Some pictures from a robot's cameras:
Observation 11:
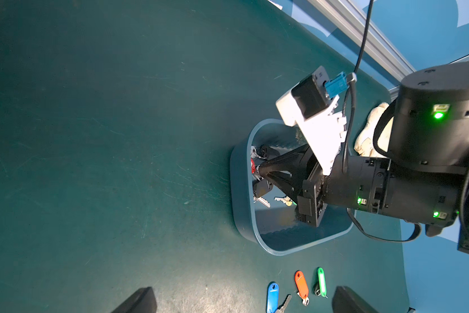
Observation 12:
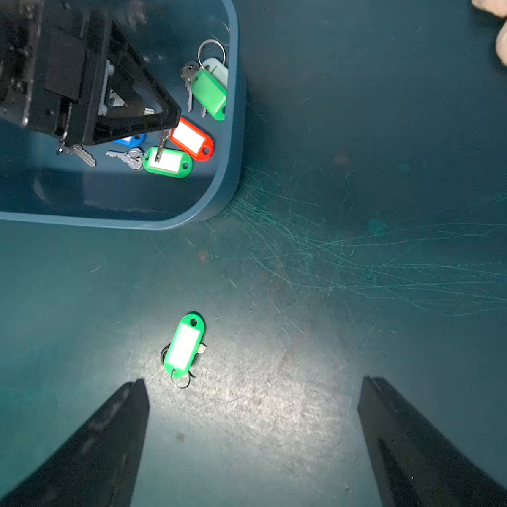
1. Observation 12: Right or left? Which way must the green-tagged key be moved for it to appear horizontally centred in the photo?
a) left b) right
b
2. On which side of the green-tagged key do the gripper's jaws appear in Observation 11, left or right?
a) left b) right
a
